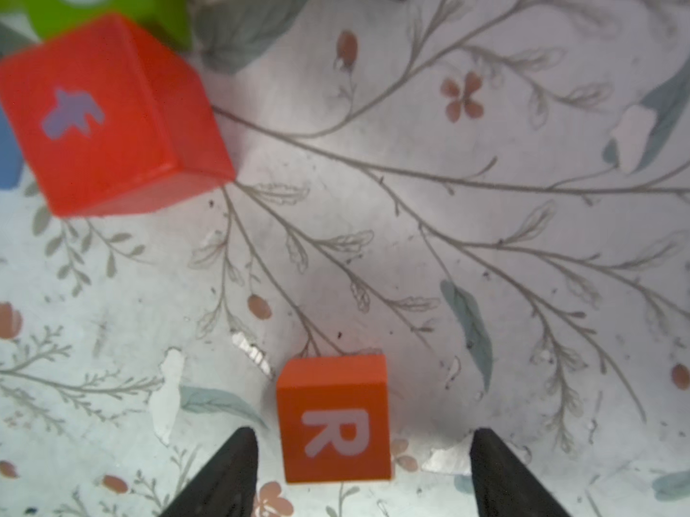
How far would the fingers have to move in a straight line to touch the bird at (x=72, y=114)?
0.103 meters in a straight line.
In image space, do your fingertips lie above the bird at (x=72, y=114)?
No.
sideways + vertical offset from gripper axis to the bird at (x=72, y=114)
The gripper should go 0.059 meters left and 0.084 meters up.
